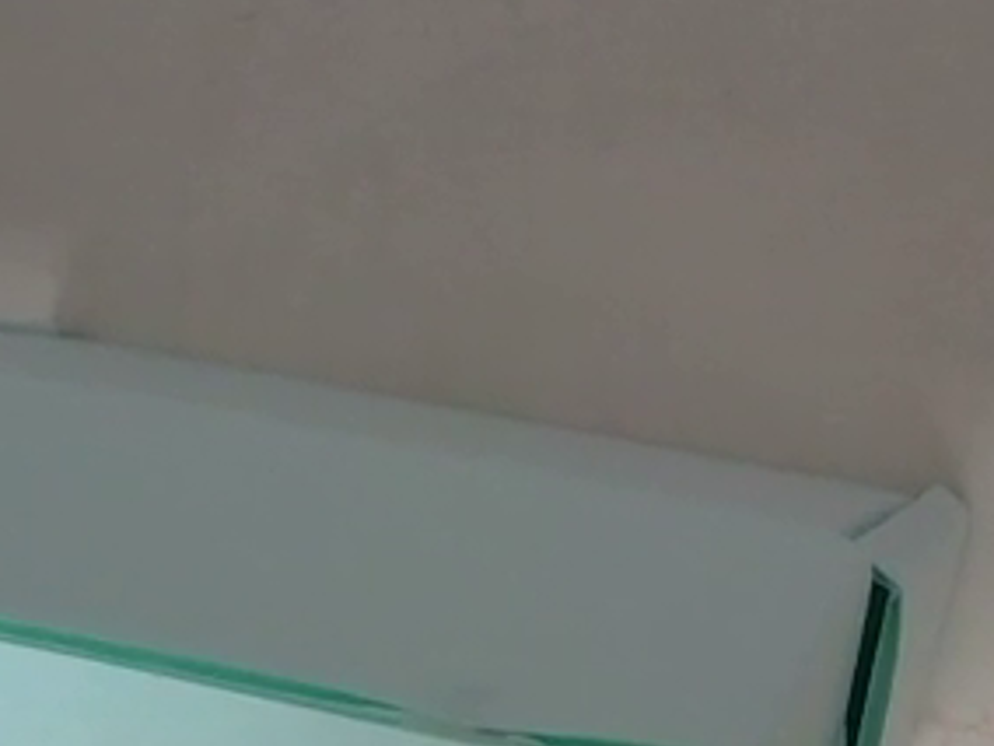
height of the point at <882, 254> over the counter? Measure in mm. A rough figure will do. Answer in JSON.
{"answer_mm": 0}
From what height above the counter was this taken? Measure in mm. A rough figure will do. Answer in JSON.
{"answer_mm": 205}
